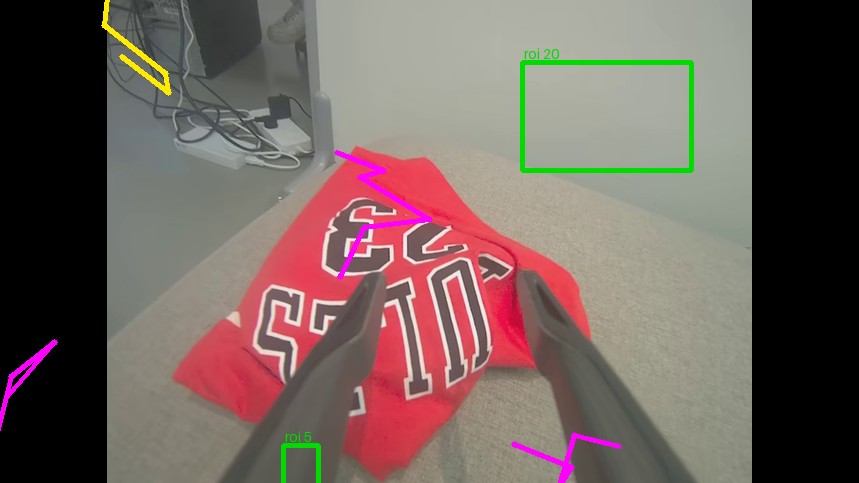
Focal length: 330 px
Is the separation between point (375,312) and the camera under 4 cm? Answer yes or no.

No.

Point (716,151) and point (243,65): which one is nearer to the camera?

Point (716,151) is closer to the camera.

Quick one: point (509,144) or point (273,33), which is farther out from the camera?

Point (273,33) is more distant.

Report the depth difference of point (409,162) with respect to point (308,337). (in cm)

18.8 cm more distance.

